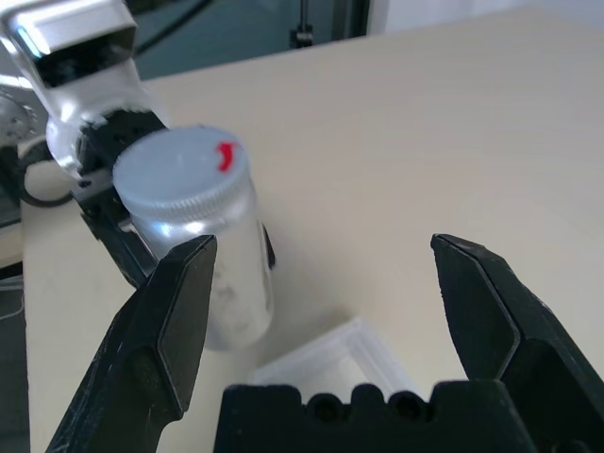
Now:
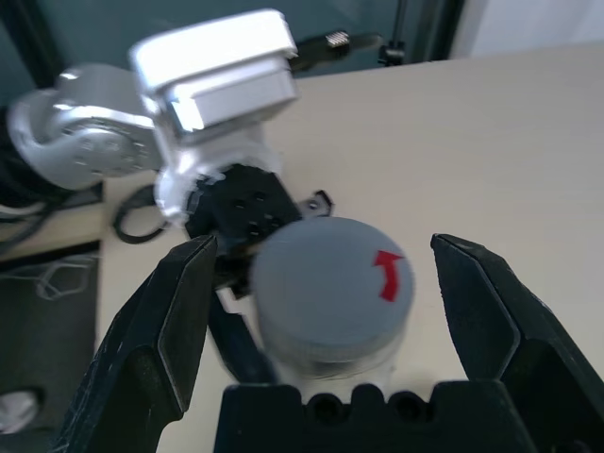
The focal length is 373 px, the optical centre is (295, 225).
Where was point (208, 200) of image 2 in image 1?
[93, 142]
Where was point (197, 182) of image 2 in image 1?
[84, 130]
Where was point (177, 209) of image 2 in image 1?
[71, 158]
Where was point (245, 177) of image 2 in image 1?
[130, 124]
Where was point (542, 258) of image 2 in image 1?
[438, 197]
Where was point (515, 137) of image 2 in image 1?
[415, 100]
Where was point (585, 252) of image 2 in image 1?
[473, 189]
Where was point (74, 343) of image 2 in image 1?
[17, 367]
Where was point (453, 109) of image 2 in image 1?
[360, 82]
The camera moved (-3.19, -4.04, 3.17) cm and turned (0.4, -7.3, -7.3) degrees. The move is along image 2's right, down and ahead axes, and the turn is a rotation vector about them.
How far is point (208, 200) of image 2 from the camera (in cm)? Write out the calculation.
In image 1: (93, 142)
Lens distortion: small
With the camera's turn undone = (93, 142) rotated by (-0.4, 7.3, 7.3) degrees = (162, 129)
Shift in y = 129 - 200 = -71 px
Pixels from centre = 129 - 225 = -96 px
Depth = (focal length · move down - pixels from centre · move ahead) / shift = (373 · (-4.04) - (-96) · 3.17) / (-71) = (-1506.92 - (-304.32)) / (-71) = -1202.6 / (-71) = 16.9 cm
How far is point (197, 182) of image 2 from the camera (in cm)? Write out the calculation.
In image 1: (84, 130)
Lens distortion: small
With the camera's turn undone = (84, 130) rotated by (-0.4, 7.3, 7.3) degrees = (155, 117)
Shift in y = 117 - 182 = -65 px
Pixels from centre = 117 - 225 = -108 px
Depth = (focal length · move down - pixels from centre · move ahead) / shift = (373 · (-4.04) - (-108) · 3.17) / (-65) = (-1506.92 - (-342.36)) / (-65) = -1164.56 / (-65) = 17.9 cm
